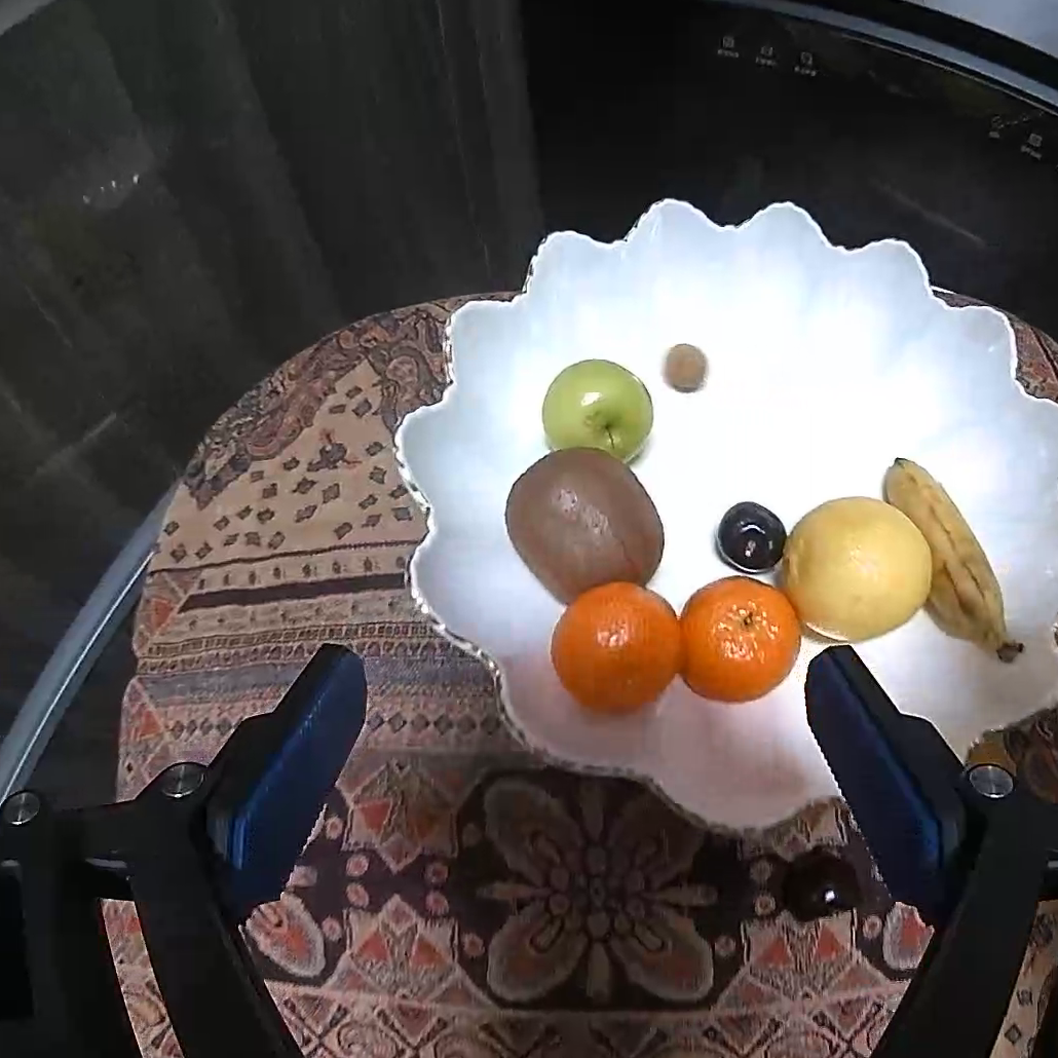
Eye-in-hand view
**Question:** To stop the brown fruit @ [583, 523] from being pushed sideways into the lemon, which side of the brown fruit @ [583, 523] should a stopper go on, left or right, as the camera sees it?
**Answer:** right

**Question:** Want the lemon closer to the image centre? Push it from which side, right or left?
**Answer:** right

